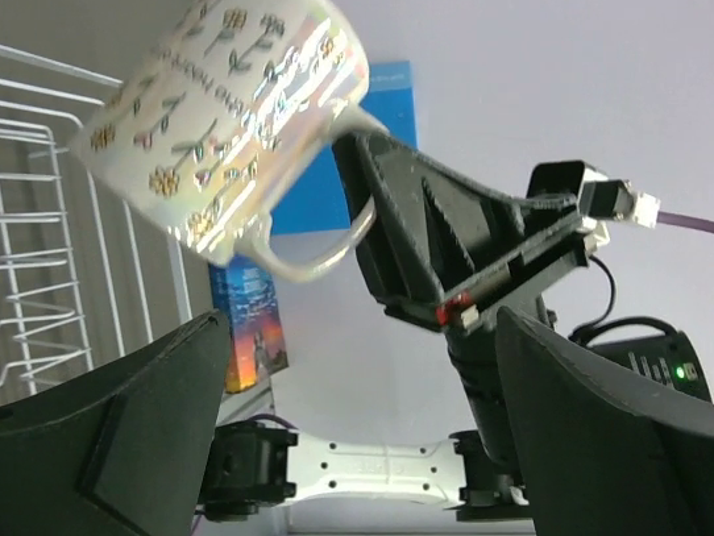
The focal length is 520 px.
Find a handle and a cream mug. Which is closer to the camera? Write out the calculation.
Handle: at (254, 244), depth ≈ 23.2 cm
Cream mug: at (254, 80), depth ≈ 21.0 cm
Depths: 21.0 < 23.2
Answer: cream mug
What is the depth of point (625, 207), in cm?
29.3
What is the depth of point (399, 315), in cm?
26.2
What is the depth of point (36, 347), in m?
0.416
